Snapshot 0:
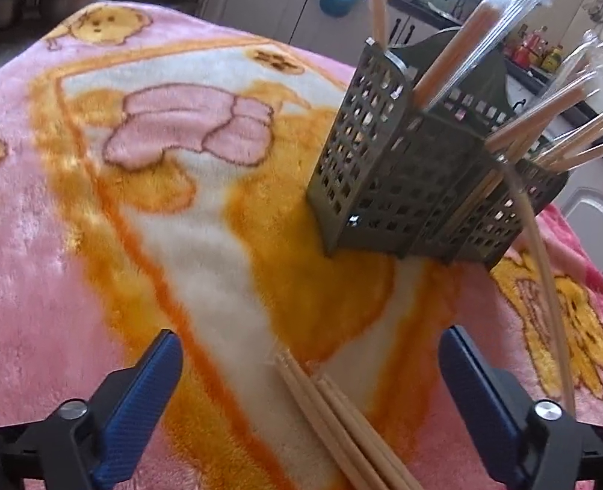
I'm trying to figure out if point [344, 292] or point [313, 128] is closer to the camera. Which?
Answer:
Point [344, 292].
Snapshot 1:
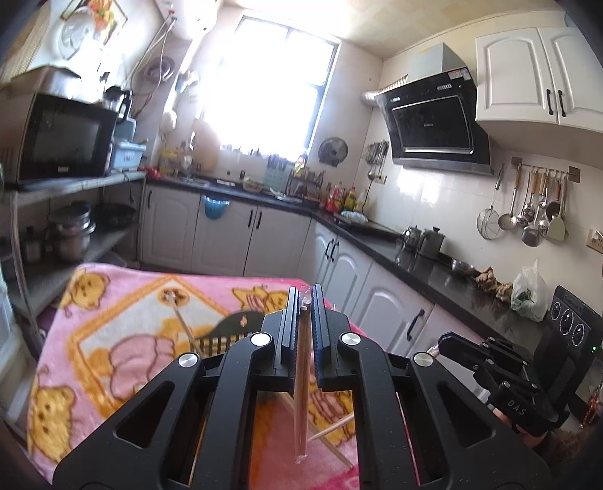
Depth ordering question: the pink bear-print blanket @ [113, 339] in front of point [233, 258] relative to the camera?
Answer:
Yes.
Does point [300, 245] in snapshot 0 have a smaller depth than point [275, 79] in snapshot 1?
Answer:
Yes.
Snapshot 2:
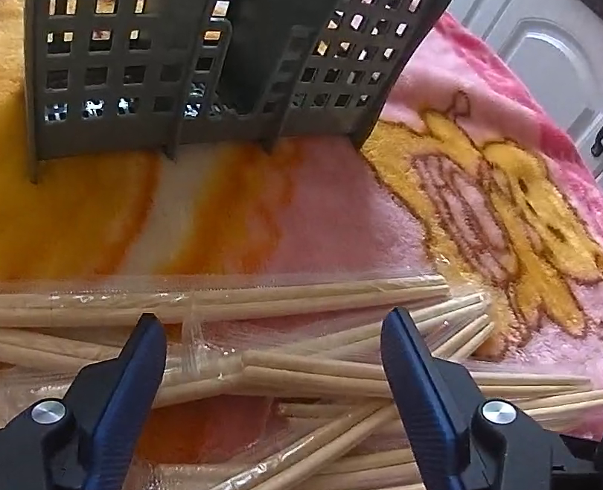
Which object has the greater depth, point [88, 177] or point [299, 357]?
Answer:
Point [88, 177].
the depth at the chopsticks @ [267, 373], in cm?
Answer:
About 13.5 centimeters.
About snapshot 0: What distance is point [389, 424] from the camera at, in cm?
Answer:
About 16.6 centimeters.
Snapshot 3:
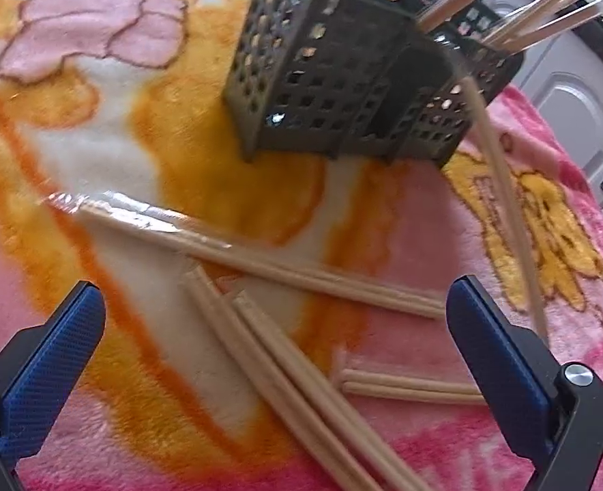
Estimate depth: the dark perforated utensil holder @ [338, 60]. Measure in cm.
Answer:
About 20.2 centimeters.
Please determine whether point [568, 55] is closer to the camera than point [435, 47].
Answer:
No.
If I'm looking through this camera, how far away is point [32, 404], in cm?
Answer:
About 7.0 centimeters.
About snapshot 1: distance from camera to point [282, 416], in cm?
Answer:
About 31.0 centimeters.
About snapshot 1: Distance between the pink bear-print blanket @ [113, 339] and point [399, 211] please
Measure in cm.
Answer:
About 179.4 centimeters.
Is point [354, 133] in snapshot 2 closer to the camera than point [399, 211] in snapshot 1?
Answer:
Yes.
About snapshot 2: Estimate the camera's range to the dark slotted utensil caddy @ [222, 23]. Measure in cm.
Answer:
About 14.6 centimeters.
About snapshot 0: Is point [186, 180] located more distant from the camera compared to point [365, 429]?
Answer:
Yes.
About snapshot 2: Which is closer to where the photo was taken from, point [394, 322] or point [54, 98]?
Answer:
Point [394, 322].
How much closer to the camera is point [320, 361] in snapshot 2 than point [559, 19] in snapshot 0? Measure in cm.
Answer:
132.5 centimeters.
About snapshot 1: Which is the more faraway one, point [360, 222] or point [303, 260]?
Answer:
Point [303, 260].
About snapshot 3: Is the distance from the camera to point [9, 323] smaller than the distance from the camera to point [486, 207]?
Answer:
Yes.
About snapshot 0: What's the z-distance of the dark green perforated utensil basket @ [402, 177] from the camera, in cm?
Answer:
About 21.0 centimeters.
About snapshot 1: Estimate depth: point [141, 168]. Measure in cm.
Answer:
About 125.5 centimeters.
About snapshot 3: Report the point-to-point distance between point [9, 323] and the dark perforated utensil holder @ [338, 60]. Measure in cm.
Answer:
About 19.6 centimeters.
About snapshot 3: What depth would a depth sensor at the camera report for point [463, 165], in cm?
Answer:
About 33.9 centimeters.
